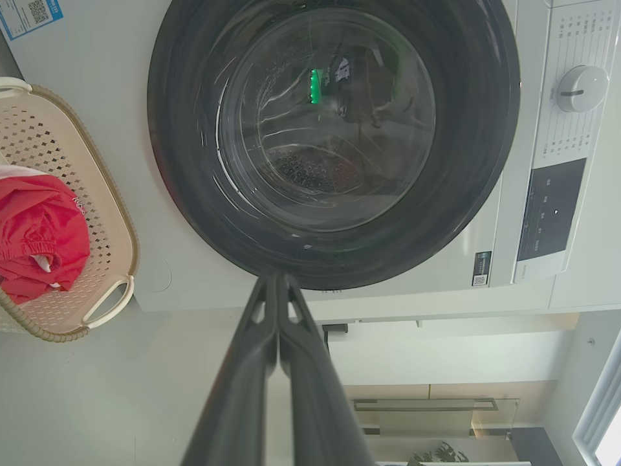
closer to camera: point (507, 201) or point (62, 314)?
A: point (62, 314)
B: point (507, 201)

A: point (62, 314)

If you stretched a string from the washing machine door near (325, 129) straight to point (214, 249), how long would it be?
A: 0.267 m
B: 0.149 m

A: 0.267 m

Could you estimate how far the washing machine door near (325, 129) is from the camera?
A: 0.490 m
B: 0.727 m

A: 0.490 m

